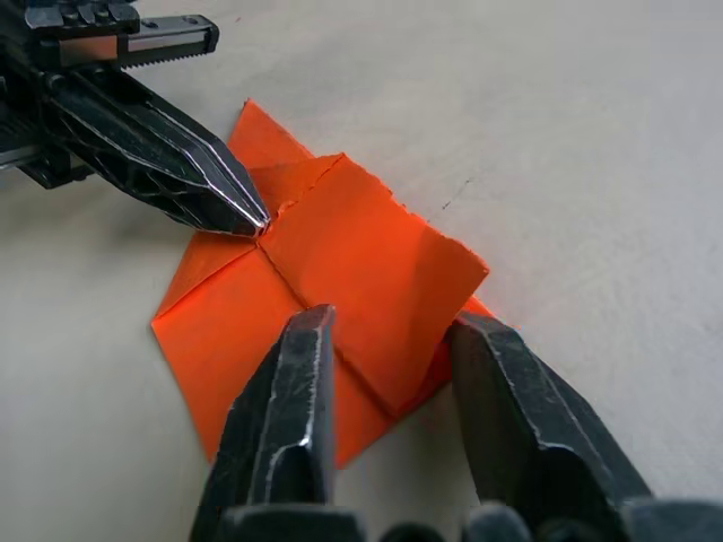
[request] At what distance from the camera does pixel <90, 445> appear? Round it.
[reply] 11 centimeters.
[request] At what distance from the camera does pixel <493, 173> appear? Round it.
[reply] 12 centimeters.
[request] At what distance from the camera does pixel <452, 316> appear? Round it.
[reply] 10 centimeters.
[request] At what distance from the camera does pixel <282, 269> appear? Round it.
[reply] 13 centimeters.
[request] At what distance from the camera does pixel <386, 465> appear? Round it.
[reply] 10 centimeters.
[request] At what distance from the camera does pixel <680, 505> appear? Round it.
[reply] 5 centimeters.
